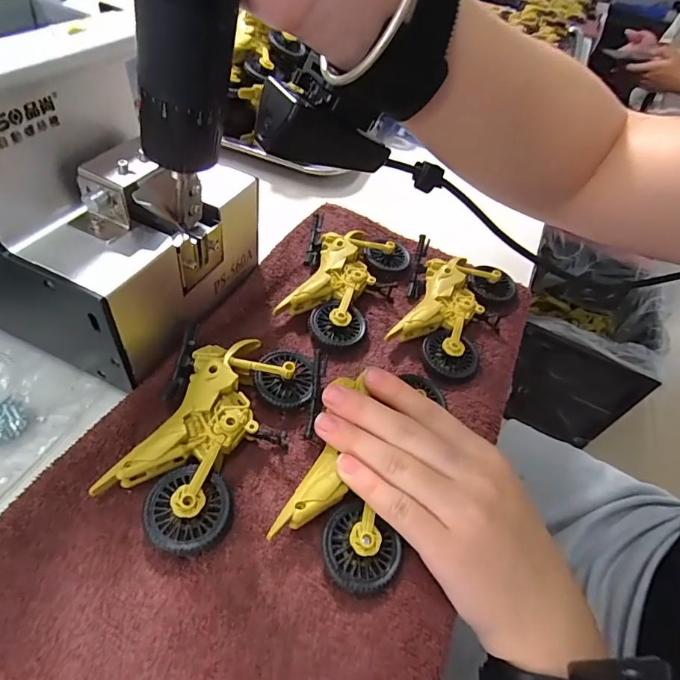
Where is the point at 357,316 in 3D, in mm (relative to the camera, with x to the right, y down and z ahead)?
(12, -16, 292)

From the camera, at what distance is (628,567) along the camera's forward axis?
31.0 centimetres

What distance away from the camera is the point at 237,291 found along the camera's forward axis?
28.4cm

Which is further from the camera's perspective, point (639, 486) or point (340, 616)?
point (639, 486)

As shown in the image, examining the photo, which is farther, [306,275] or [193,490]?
[306,275]

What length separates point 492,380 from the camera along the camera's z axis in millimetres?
281

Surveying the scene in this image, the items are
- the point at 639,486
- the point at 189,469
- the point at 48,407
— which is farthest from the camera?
the point at 639,486

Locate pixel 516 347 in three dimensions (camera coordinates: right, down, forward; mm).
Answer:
(124, 5, 303)

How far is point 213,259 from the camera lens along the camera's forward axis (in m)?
0.254

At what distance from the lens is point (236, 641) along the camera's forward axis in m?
0.172

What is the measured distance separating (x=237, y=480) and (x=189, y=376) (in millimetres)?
62

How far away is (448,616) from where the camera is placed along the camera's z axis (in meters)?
0.189

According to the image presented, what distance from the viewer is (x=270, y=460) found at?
22.7cm

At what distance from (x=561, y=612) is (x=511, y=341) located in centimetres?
17.1

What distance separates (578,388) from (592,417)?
9.8cm

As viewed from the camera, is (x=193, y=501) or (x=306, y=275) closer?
(x=193, y=501)

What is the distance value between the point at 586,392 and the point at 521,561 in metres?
0.953

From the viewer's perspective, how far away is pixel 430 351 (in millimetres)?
282

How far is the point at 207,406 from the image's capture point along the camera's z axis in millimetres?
220

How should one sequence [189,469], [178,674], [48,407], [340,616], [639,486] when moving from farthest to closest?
[639,486] > [48,407] > [189,469] > [340,616] > [178,674]

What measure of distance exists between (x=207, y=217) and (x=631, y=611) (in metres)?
0.365

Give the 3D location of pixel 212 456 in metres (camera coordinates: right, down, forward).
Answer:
(-0.061, 0.056, 0.208)

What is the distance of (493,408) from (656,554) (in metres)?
0.180
